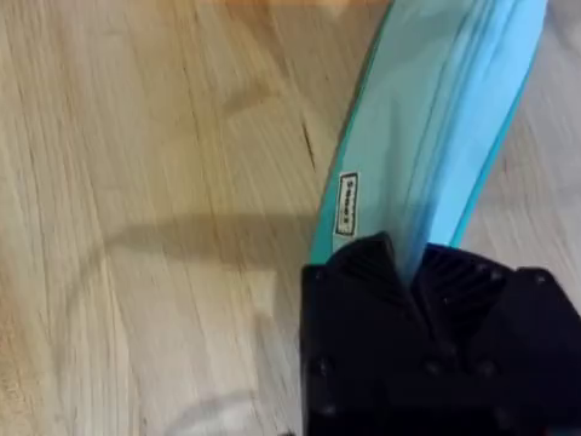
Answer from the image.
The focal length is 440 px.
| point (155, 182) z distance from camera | 0.280 metres. |
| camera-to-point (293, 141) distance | 0.280 metres. |
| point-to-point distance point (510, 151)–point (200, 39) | 0.210 metres. |
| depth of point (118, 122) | 0.286 metres. |
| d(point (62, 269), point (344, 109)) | 0.203 metres. |
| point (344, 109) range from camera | 0.281 metres. |
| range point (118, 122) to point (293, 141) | 0.114 metres. |
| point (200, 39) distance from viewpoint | 0.291 metres. |
